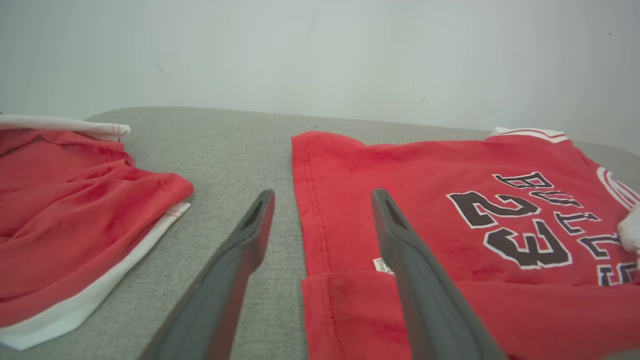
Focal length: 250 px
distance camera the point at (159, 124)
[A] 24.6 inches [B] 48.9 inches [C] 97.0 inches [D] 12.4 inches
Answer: [D] 12.4 inches
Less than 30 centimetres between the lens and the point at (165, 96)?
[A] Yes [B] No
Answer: [B] No
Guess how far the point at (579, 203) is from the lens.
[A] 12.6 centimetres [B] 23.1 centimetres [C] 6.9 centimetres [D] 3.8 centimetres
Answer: [B] 23.1 centimetres
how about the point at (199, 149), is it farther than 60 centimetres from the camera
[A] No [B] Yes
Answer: [A] No
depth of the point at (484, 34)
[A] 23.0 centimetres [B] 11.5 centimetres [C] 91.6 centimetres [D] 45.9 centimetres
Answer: [D] 45.9 centimetres
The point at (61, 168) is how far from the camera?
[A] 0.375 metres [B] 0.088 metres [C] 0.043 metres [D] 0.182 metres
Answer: [D] 0.182 metres
